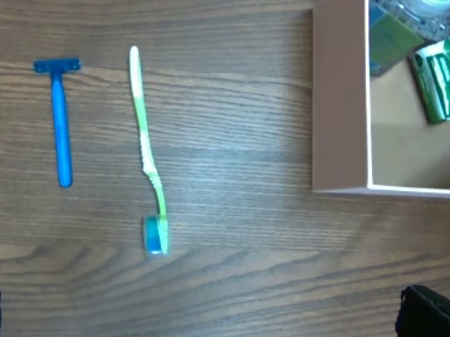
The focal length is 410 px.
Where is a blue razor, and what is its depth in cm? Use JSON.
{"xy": [55, 67], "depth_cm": 36.4}
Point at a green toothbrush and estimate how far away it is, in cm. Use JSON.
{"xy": [156, 223], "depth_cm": 35.3}
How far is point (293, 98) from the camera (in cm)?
39.6
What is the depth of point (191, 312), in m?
0.36
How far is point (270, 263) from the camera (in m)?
0.37
